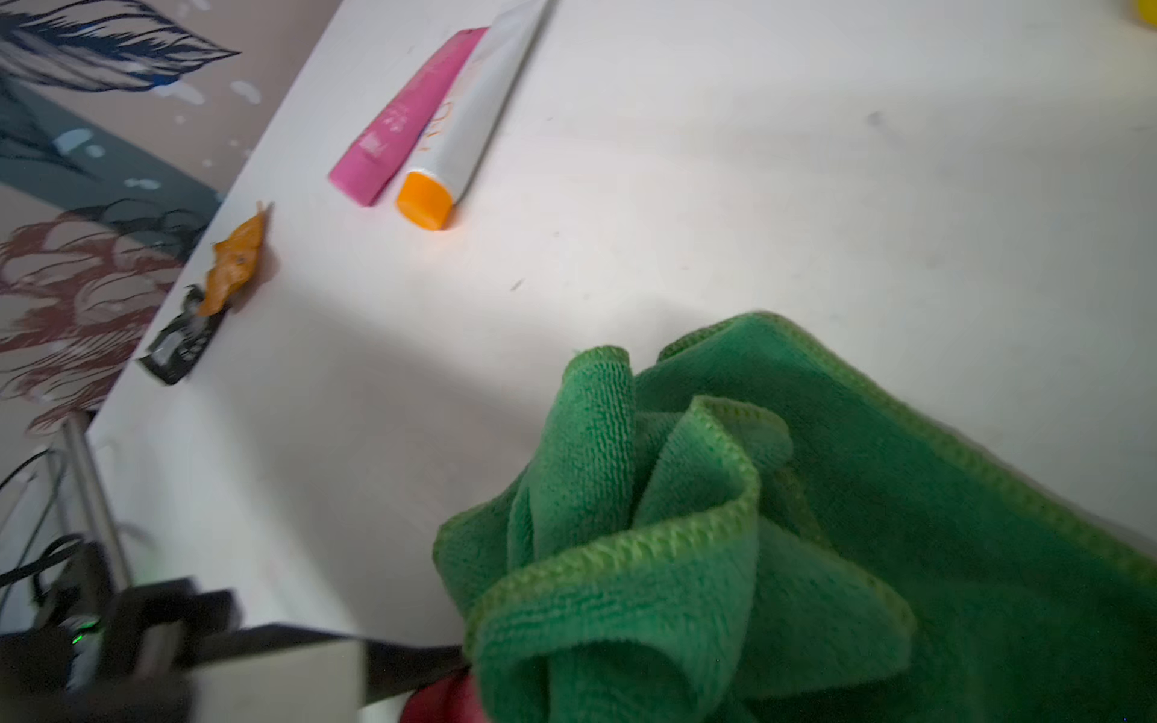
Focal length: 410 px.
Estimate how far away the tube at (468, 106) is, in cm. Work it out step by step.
True span: about 3.1 cm
Endpoints: (446, 95), (496, 120)
Span in pixels = sqrt((496 - 446)^2 + (120 - 95)^2) = 56 px
Distance = focal length * true span / span in pixels = 410 * 3.1 / 56 = 22.7 cm
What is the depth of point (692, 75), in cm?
16.2
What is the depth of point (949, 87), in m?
0.121
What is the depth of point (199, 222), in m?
0.494
